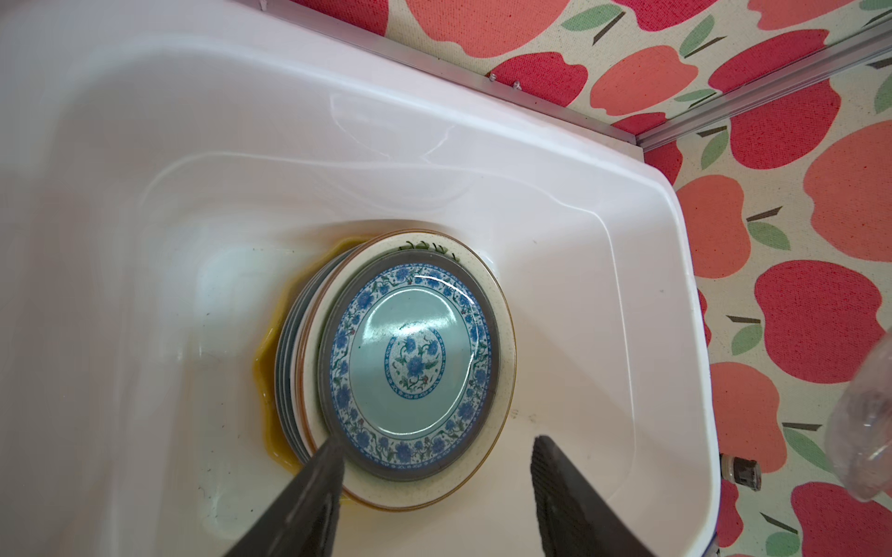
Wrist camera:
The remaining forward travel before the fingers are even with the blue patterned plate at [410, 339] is 5.0 in.
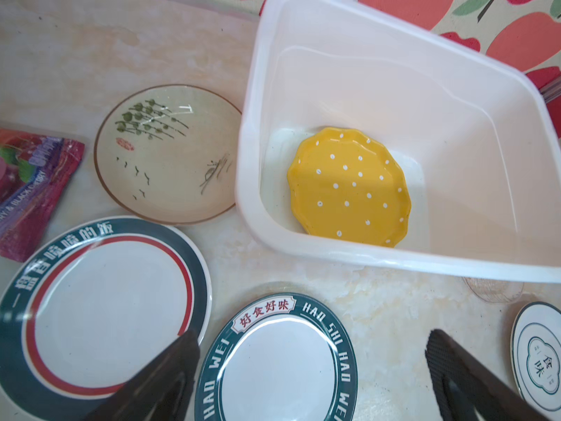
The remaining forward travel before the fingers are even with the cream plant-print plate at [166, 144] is 9.7 in.
